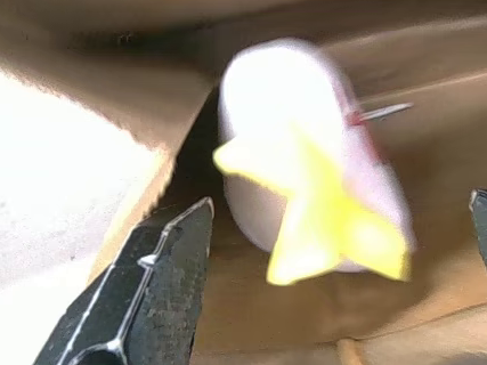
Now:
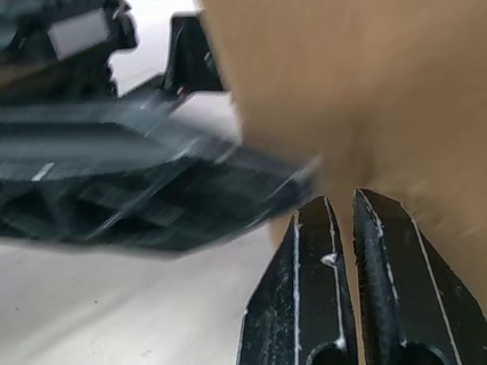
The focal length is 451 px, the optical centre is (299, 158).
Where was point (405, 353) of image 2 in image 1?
on the gripper
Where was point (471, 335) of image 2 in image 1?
on the gripper
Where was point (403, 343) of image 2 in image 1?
on the gripper
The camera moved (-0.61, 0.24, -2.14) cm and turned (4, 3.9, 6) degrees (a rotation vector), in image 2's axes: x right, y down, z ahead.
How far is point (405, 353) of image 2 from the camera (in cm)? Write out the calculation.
In image 1: it moves with the camera, so can't triangulate
Depth by eye ~ 6.0 cm
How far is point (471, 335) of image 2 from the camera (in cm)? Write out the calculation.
In image 1: it moves with the camera, so can't triangulate
Depth by eye ~ 6.1 cm
